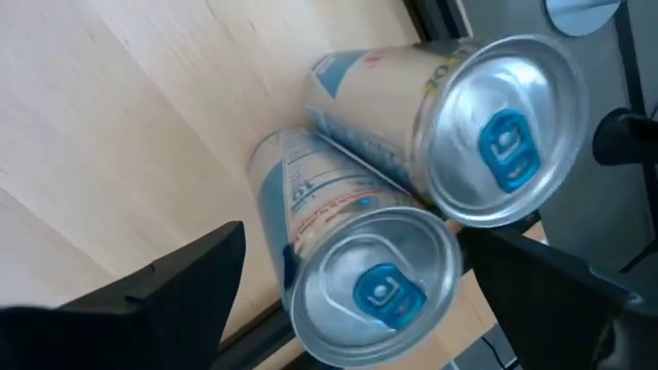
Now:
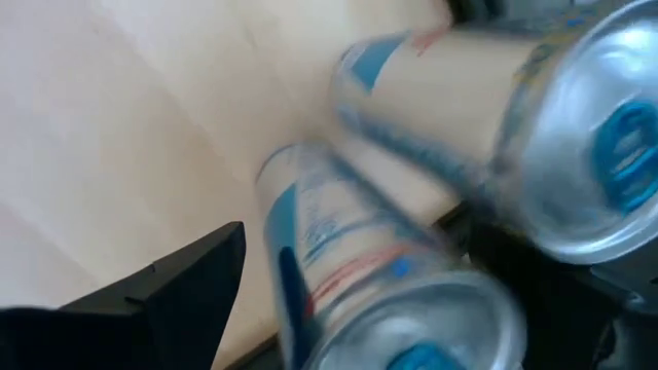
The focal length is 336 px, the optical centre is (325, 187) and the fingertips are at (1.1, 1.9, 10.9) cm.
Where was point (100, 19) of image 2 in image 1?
[93, 20]
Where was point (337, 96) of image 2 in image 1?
[310, 98]
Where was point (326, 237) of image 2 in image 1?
[307, 192]
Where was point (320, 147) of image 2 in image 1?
[299, 131]
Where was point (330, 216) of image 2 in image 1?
[310, 179]
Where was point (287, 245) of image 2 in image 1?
[277, 205]
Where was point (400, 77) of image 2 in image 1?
[354, 86]
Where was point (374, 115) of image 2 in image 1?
[335, 115]
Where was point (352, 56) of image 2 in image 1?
[322, 66]
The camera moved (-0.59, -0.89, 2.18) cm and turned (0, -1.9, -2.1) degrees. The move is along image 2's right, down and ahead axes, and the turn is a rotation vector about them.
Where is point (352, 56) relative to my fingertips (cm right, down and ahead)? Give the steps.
Same point in image 1: (322, 66)
Lens distortion: small
Without the rotation = (322, 66) rotated by (0, 1.9, 2.1) degrees = (338, 66)
Parallax in x = 338 - 352 = -14 px
Pixels from centre = 338 - 325 = 13 px
Depth = (focal length * move right - pixels from centre * move ahead) / parallax = (336 * (-0.59) - 13 * 2.18) / (-14) = (-198.24 - 28.34) / (-14) = -226.58 / (-14) = 16.2 cm
Right of the camera = (x - centre x) * depth / focal length = (352 - 325) * 16.2 / 336 = 1.3 cm
Down from the camera = (y - centre y) * depth / focal length = (56 - 187) * 16.2 / 336 = -6.3 cm
From the fingertips = (right, down, depth) - fingertips = (1.3, -6.3, 16.2) - (1.1, 1.9, 10.9) = (0.2, -8.2, 5.3) cm
Is that point where the fingertips would close? no
